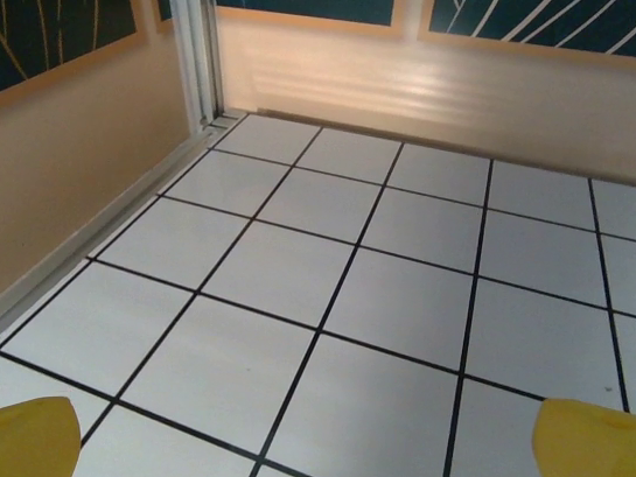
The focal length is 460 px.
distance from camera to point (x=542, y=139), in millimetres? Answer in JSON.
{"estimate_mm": 528}
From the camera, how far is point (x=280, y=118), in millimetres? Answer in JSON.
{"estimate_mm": 619}
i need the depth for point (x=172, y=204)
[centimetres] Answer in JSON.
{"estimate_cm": 43.6}
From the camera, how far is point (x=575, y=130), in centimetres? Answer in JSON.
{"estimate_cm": 51.2}
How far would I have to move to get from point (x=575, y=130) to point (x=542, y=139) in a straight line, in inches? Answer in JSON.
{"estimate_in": 1.3}
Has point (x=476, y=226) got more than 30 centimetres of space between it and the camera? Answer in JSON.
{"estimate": true}
